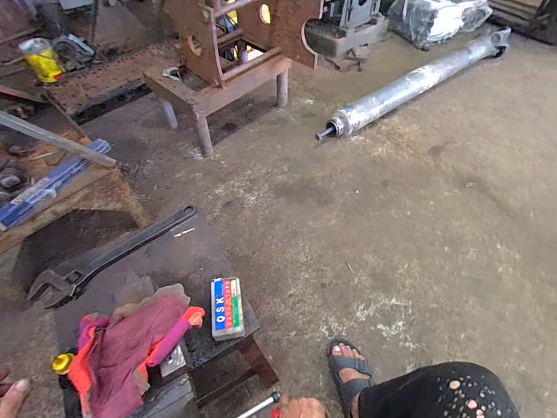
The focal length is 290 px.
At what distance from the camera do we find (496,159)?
1321 millimetres

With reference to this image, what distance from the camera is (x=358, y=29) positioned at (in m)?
1.91

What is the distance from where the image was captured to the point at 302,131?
1.51 meters

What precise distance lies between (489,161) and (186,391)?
1.51 m

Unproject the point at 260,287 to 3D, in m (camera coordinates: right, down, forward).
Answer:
(-0.060, 0.267, 0.972)

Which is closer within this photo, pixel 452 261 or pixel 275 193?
pixel 452 261

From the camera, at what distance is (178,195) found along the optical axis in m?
1.18

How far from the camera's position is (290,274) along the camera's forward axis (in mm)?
1004

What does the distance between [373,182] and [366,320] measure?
0.62 meters

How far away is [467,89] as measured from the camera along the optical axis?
1709mm

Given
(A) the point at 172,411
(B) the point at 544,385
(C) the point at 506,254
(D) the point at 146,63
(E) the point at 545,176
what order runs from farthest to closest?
(D) the point at 146,63 > (E) the point at 545,176 > (C) the point at 506,254 > (B) the point at 544,385 > (A) the point at 172,411

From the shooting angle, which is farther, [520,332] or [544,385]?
[520,332]

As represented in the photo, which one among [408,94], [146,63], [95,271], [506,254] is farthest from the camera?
[146,63]

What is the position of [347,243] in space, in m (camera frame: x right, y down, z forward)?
(0.264, 0.133, 1.091)

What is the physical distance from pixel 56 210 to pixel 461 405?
0.97 meters

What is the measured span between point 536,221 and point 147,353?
1.40m

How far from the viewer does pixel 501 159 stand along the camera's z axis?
1.32 meters

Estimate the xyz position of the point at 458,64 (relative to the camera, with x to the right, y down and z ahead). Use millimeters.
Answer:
(1041, -831, 1651)

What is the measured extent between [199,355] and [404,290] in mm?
722

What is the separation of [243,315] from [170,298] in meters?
0.18

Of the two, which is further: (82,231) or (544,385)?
(82,231)

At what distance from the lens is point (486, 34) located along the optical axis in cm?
179.9

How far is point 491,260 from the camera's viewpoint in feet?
3.40
